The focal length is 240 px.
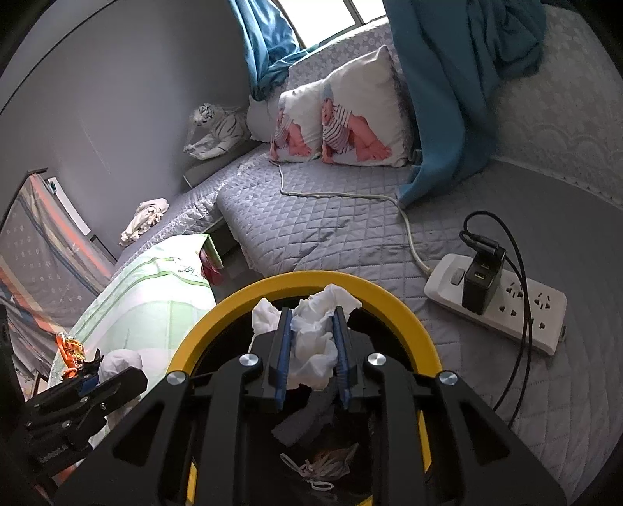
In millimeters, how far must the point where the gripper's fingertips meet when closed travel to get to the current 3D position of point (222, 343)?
180

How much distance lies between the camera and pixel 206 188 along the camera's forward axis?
1.460m

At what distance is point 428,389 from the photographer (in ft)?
0.220

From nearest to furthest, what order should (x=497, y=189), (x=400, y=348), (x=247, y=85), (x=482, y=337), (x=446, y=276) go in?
(x=400, y=348)
(x=482, y=337)
(x=446, y=276)
(x=497, y=189)
(x=247, y=85)

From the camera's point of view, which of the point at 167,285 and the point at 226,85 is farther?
the point at 226,85

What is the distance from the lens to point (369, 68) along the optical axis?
1.743 ft

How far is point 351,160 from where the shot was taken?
0.719 metres

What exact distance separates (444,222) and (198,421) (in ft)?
1.404

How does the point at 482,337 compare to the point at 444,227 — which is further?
the point at 444,227

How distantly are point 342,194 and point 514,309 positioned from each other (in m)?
0.485

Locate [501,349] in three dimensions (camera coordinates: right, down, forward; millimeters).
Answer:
(209, 106, 185)

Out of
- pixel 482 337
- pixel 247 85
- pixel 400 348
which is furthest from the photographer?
pixel 247 85

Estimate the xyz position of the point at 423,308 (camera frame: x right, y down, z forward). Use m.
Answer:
(0.142, 0.070, 0.274)

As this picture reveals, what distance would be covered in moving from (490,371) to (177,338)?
409mm

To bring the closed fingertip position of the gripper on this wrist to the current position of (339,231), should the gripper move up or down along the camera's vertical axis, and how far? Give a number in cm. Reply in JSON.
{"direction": "up", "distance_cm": 8.0}

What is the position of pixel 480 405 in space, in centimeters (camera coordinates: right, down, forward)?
(5.1, 4.7, 4.8)

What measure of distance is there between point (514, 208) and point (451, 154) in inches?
6.64

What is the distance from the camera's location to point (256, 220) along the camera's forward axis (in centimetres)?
67.3

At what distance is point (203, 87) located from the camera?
5.402ft

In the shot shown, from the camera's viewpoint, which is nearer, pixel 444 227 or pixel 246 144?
pixel 444 227

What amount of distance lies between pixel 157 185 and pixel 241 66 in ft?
4.581

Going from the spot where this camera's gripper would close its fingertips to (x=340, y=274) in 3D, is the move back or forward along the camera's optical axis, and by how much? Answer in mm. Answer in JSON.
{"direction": "forward", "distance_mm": 108}

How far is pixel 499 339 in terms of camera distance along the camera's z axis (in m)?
0.194

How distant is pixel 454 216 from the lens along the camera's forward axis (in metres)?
0.373

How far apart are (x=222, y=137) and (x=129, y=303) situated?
1.817m

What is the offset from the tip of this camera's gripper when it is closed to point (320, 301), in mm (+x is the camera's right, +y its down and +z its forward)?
(4, -9, 2)

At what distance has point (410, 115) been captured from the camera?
1.871 ft
